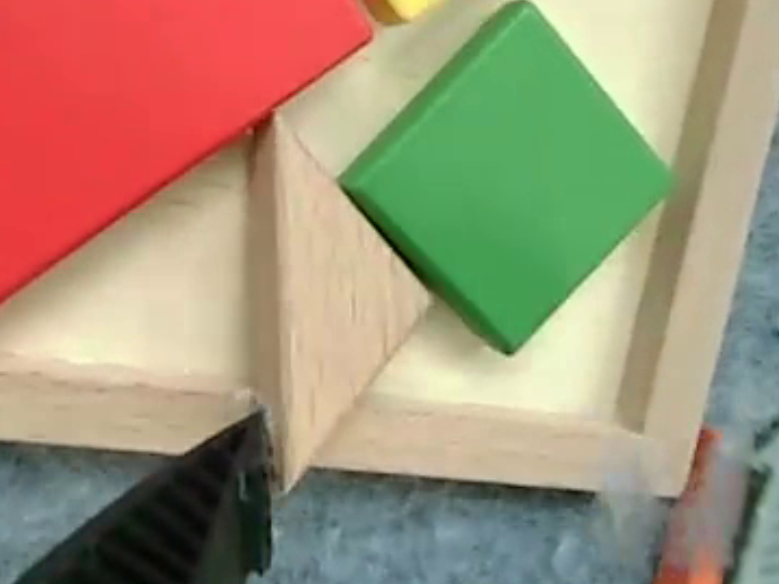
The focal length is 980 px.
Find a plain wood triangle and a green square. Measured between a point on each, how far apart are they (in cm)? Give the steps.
Plain wood triangle: at (324, 302), depth ≈ 13.1 cm
Green square: at (508, 174), depth ≈ 13.4 cm
Difference in the image plane ≈ 3.1 cm
Depth difference = 13.4 − 13.1 = 0.3 cm
Distance = √(difference in the image plane² + depth difference²) = √(3.1² + 0.3²) = 3.1 cm
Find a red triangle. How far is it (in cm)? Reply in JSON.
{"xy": [118, 20], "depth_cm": 11.9}
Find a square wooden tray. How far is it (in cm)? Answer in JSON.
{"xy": [741, 194], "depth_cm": 14.6}
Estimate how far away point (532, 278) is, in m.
0.138
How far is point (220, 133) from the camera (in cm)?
12.4
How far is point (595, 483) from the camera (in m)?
0.149
